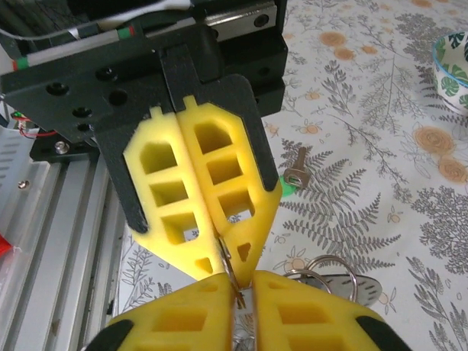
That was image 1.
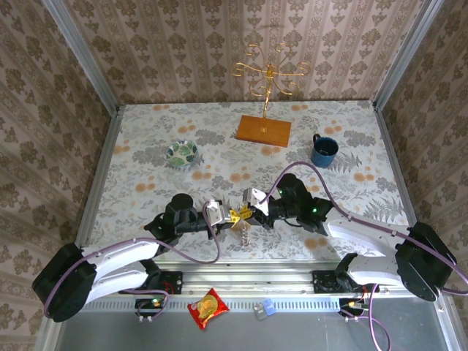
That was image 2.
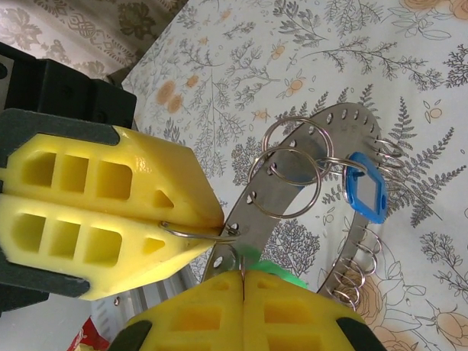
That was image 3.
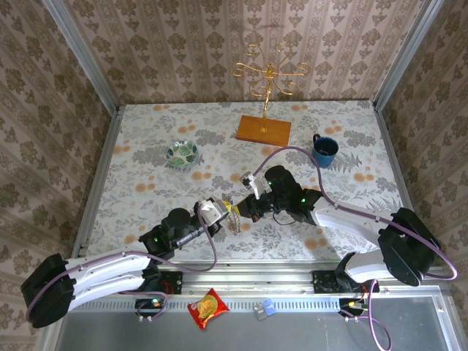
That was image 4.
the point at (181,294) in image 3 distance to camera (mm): 76
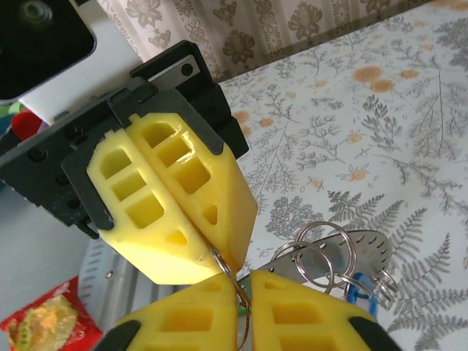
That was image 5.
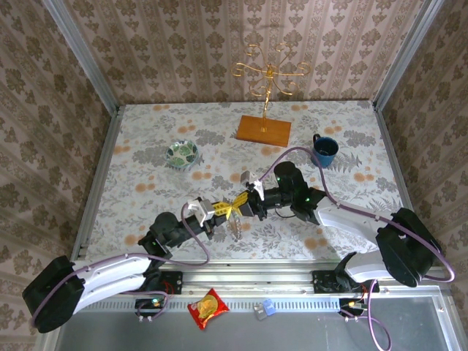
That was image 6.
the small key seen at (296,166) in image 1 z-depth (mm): 298
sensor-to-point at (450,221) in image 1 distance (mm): 258
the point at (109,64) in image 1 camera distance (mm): 93
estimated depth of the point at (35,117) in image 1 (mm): 104
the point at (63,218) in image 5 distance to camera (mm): 139
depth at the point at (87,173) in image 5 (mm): 107
